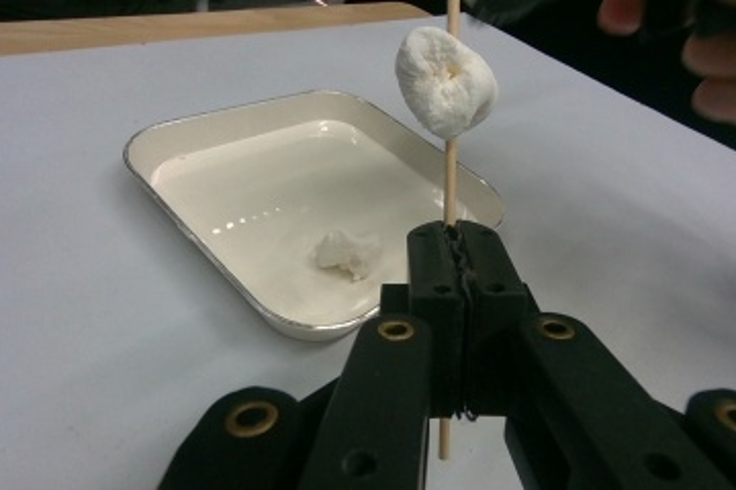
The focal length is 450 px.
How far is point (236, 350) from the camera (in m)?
0.166
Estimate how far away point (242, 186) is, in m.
0.229
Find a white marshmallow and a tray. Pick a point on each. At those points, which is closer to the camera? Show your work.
White marshmallow: pixel (348, 252), depth ≈ 18.9 cm
Tray: pixel (270, 172), depth ≈ 24.3 cm
Depths: 18.9 < 24.3
Answer: white marshmallow
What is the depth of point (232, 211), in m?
0.215
